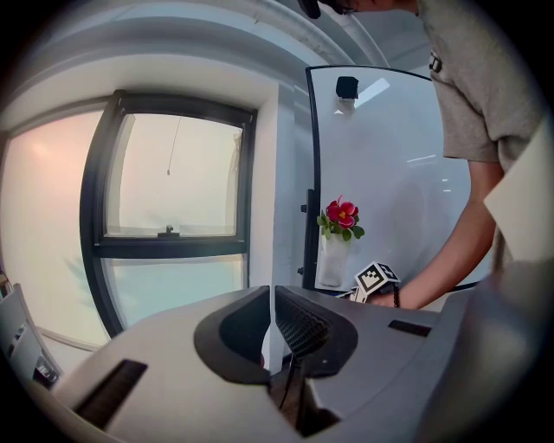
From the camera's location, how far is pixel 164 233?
1.894 feet

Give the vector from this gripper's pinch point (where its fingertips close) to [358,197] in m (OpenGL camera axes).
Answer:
(0.233, 0.121, -0.227)

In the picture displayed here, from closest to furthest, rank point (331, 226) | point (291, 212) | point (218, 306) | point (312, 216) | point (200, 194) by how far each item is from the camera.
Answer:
1. point (218, 306)
2. point (331, 226)
3. point (312, 216)
4. point (291, 212)
5. point (200, 194)

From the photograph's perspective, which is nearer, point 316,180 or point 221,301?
point 221,301

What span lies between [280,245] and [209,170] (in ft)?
1.963

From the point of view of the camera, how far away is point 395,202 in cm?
29.6

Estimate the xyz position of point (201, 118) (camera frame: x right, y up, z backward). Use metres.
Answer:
(-0.444, 0.620, -0.600)

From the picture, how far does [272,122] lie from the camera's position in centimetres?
56.3

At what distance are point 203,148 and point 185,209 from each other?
0.378 meters

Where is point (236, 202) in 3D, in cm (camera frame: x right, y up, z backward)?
(-23.6, 11.7, -77.7)

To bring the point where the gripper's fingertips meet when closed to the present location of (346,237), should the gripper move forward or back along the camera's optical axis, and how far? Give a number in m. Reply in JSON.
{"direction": "forward", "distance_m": 0.154}

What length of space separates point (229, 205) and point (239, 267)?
40.9 cm

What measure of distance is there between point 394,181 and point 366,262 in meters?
0.255

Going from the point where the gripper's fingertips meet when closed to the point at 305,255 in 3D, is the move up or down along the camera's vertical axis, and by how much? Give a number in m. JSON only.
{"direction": "down", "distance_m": 0.054}

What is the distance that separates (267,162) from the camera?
583 mm

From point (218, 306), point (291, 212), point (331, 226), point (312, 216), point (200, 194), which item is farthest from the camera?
point (200, 194)

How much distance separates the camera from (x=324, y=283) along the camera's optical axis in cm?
32.4

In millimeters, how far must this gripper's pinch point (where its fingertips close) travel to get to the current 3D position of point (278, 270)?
466

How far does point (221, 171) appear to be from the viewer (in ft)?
2.405

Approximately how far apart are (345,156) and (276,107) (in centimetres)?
45.9

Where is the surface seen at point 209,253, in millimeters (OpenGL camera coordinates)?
(-365, -180, -676)

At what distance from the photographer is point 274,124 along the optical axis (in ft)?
1.768

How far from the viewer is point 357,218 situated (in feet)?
0.890

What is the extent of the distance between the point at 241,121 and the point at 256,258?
2.817 ft

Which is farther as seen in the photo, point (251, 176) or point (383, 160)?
point (251, 176)

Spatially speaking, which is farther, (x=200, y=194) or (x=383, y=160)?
(x=200, y=194)

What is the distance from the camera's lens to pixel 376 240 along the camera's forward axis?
319mm
